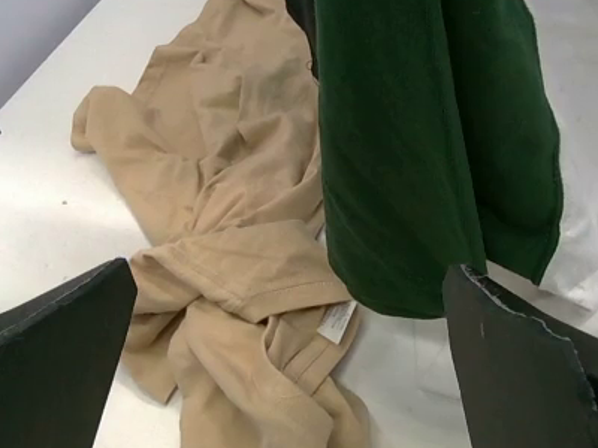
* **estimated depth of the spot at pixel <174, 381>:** 431 millimetres.
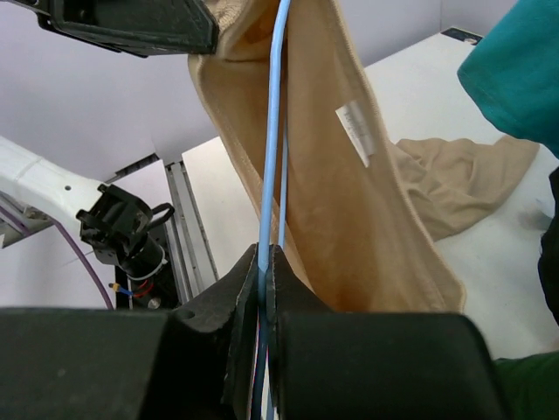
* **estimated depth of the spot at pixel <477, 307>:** 371 millimetres.
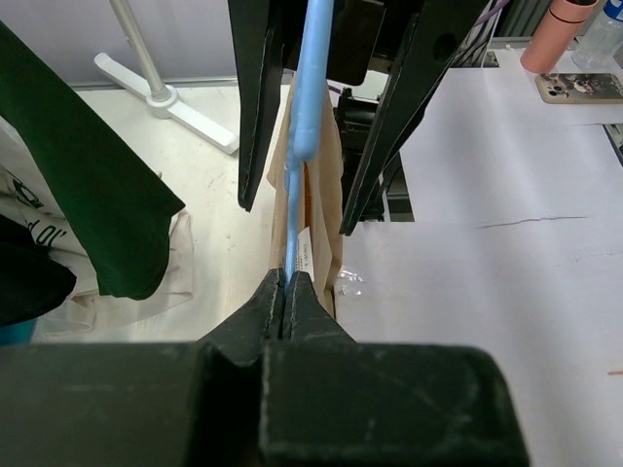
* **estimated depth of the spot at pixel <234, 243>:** 556 millimetres.
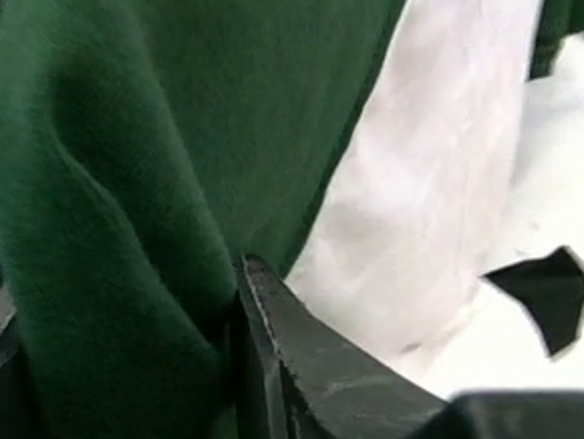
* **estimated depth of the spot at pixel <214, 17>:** 122 millimetres.
